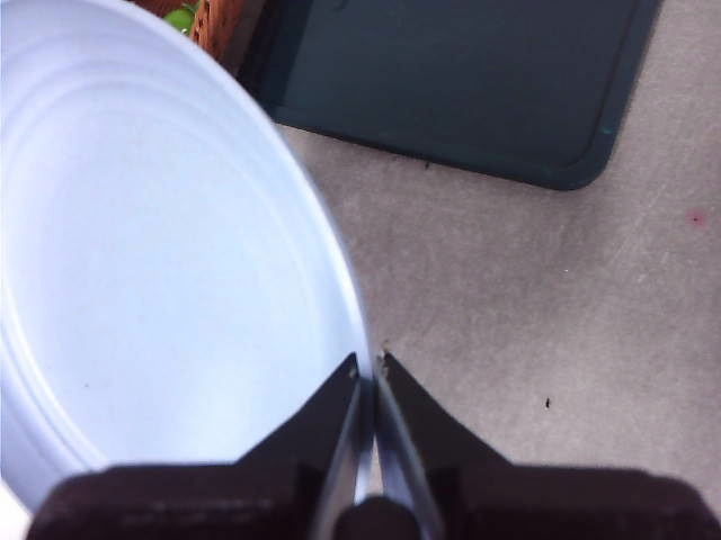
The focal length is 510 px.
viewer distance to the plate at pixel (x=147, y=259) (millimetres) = 167
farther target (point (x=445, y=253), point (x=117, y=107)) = point (x=445, y=253)
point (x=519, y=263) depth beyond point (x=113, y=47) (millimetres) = 169
